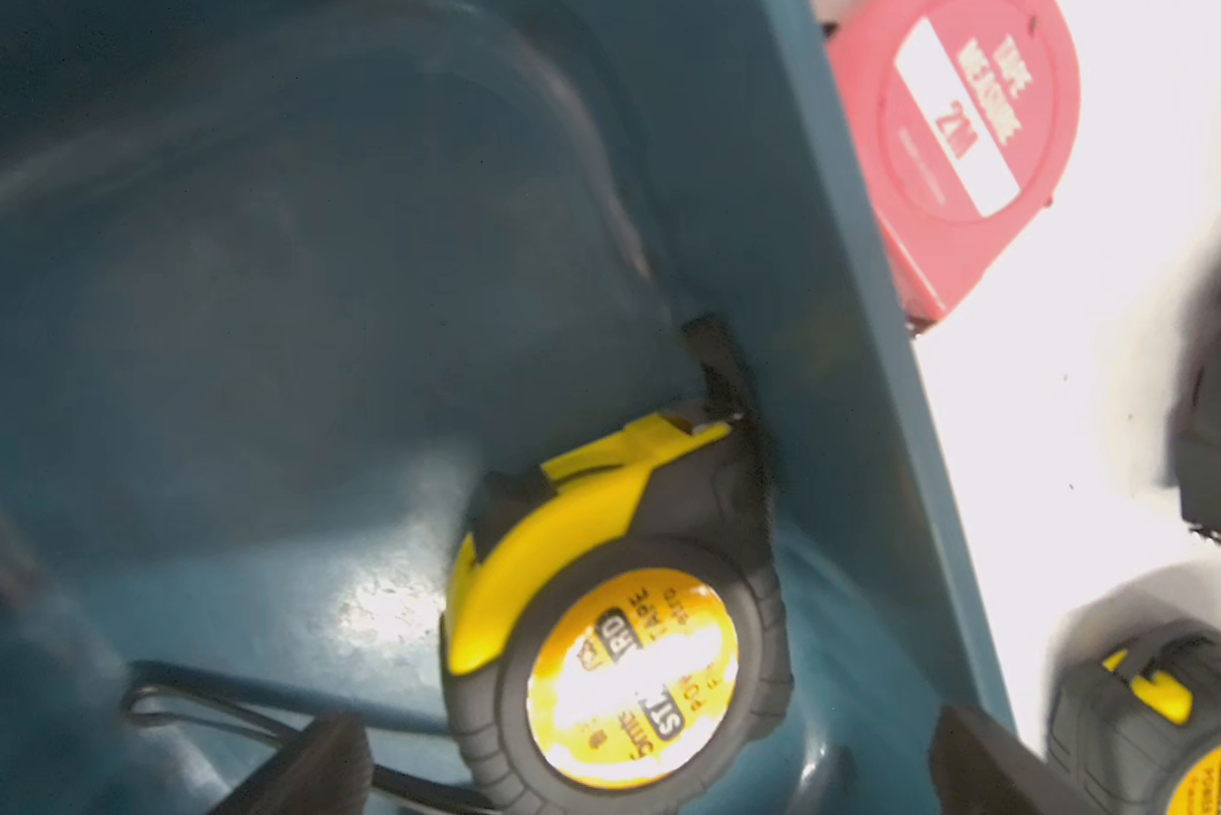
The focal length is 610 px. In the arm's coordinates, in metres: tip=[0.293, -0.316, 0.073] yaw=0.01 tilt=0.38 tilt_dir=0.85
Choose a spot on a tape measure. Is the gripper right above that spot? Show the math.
Tape measure: at (613, 619)
Spot straight below the gripper: (574, 624)
Offset right in the image ~ 0.008 m
Offset up in the image ~ 0.000 m
Image right, in the arm's axes = (cos(yaw), sin(yaw)) = (cos(0.01), sin(0.01)) = (1.000, 0.010)
Image up, in the arm's axes = (-sin(yaw), cos(yaw)) = (-0.010, 1.000)
Move = offset right * image right + offset up * image up = 0.008 * (1.000, 0.010) + 0.000 * (-0.010, 1.000) = (0.008, 0.000) m
New position = tip + move = (0.293, -0.316) + (0.008, 0.000) = (0.301, -0.316) m
Length of the move = sqrt(0.008**2 + 0.000**2) = 0.008 m
Lined up (within 0.02 m)? 0.008 < 0.02, so yes
